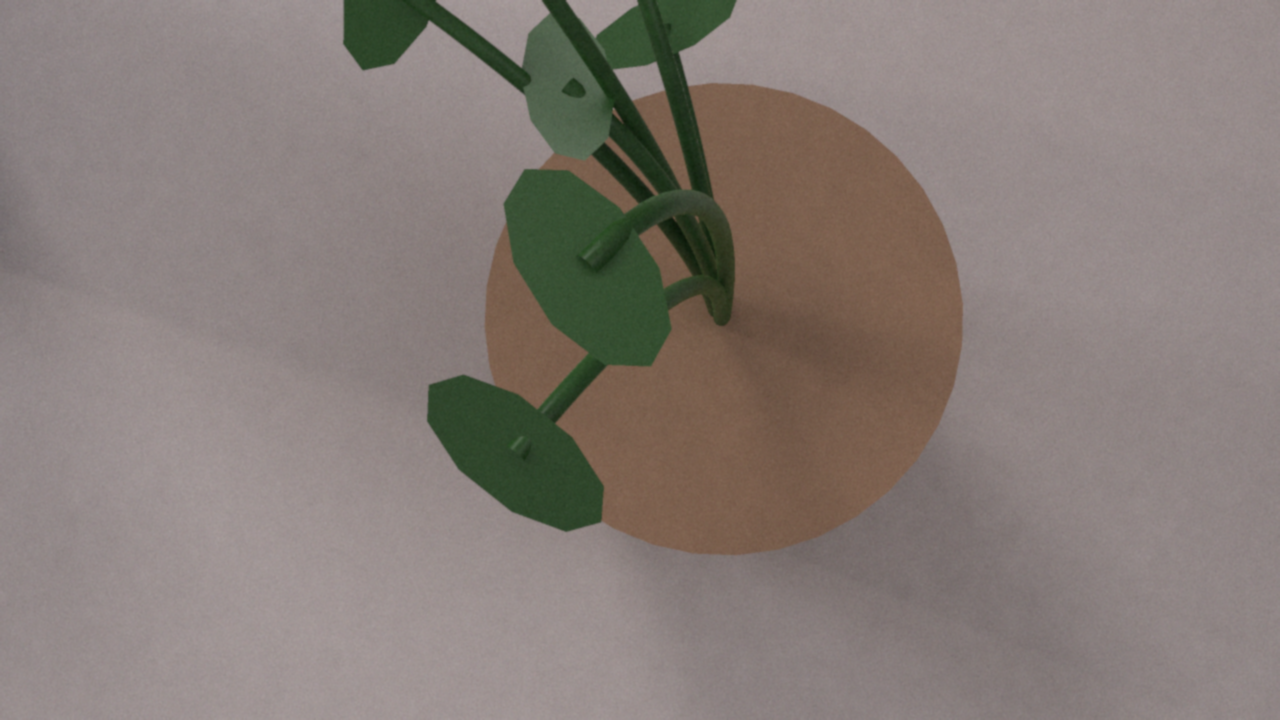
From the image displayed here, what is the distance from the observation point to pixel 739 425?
0.529 metres

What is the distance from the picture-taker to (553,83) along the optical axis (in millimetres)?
435

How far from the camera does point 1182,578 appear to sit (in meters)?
0.630

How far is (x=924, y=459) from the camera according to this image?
635mm

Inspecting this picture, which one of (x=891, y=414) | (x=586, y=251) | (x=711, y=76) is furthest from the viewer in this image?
(x=711, y=76)

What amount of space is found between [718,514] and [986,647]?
13.9 cm

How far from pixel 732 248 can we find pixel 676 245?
0.056 meters

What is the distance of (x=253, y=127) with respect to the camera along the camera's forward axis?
0.651m

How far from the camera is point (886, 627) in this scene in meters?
0.629

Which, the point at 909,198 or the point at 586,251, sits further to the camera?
the point at 909,198

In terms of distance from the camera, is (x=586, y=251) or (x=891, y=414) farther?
(x=891, y=414)

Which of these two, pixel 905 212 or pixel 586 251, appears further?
pixel 905 212

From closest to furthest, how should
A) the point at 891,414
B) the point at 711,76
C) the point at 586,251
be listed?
the point at 586,251, the point at 891,414, the point at 711,76

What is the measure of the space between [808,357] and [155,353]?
217 millimetres

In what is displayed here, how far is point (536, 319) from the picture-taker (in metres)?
0.533

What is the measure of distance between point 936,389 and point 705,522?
0.066m

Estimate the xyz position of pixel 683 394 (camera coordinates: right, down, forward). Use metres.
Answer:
(0.011, 0.009, 0.530)

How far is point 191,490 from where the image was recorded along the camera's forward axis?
25.03 inches

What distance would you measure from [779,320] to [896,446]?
0.043 metres

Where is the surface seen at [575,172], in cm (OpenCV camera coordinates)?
(-1.6, -4.7, 53.9)

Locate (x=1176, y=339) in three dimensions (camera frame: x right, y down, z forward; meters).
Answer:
(0.161, -0.006, 0.640)

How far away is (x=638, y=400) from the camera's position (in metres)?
0.530

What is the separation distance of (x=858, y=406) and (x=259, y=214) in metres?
0.214
